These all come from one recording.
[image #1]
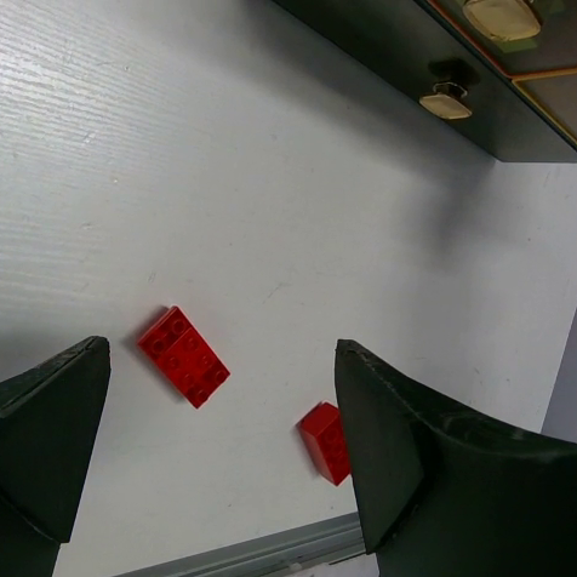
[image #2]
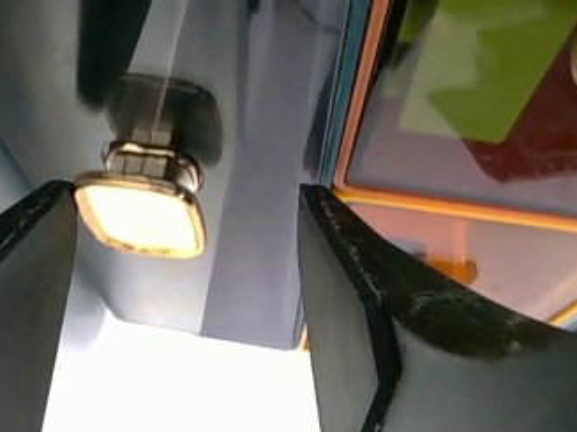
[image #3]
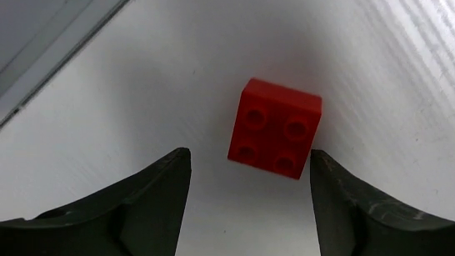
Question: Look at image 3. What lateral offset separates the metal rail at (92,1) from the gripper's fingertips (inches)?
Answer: 2.8 in to the left.

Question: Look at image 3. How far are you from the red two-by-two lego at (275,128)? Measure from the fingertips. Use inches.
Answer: 1.1 in in a straight line.

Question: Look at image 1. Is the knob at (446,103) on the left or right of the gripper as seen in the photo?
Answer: From what I can see, right.

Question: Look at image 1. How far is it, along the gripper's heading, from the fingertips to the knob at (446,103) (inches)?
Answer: Estimated 8.9 in.

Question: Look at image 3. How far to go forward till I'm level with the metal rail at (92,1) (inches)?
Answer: Roughly 2.0 in ahead of the tips.

